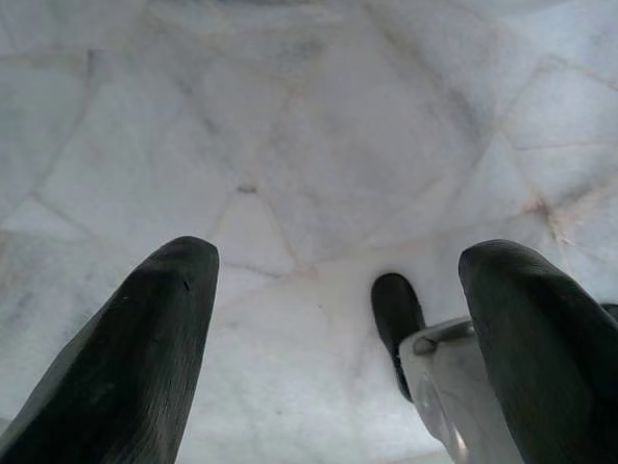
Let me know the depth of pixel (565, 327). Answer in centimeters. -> 6.4 cm
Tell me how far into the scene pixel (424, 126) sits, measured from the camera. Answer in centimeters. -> 64.0 cm
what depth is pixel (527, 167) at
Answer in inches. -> 24.4 in
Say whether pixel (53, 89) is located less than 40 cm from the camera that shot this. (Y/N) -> N
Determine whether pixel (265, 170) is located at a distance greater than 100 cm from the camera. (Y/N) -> N
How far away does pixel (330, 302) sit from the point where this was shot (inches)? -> 25.3 in
